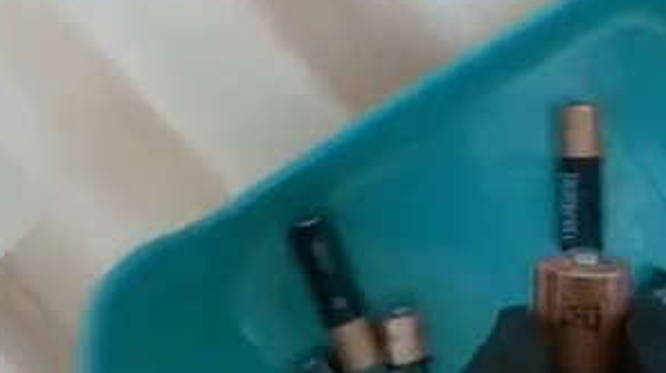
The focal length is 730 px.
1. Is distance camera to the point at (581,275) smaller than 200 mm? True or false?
True.
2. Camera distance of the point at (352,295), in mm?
228
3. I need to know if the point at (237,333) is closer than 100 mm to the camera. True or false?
False.
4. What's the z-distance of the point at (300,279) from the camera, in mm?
235
